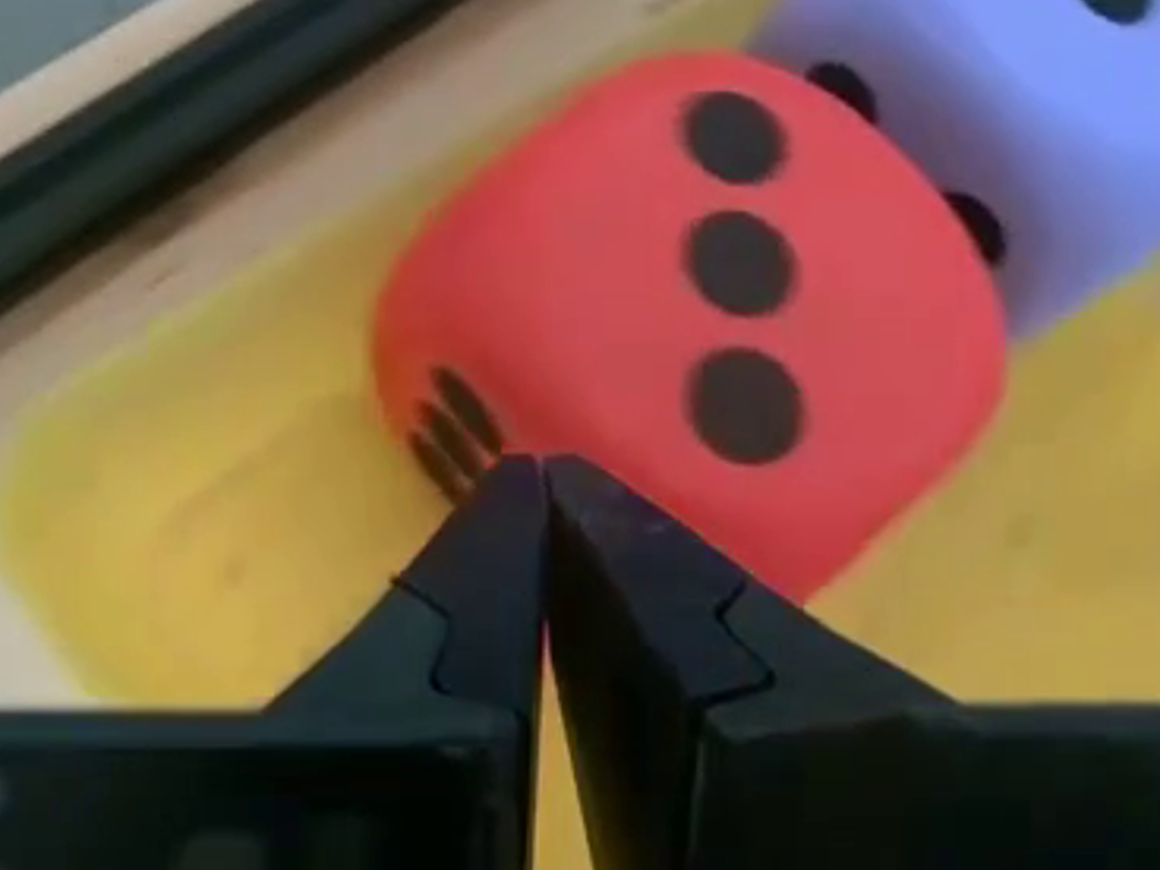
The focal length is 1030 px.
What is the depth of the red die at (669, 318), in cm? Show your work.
Physical span ≈ 7.3 cm
Edge pixels: (513, 149), (871, 535)
Span in the image = √((871 − 513)² + (535 − 149)²) = 526 px
Distance from the camera = focal length × physical span / span in the image = 1030 × 7.3 / 526 = 14.3 cm
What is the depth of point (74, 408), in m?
0.21
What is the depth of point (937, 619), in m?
0.22
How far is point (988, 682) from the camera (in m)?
0.21
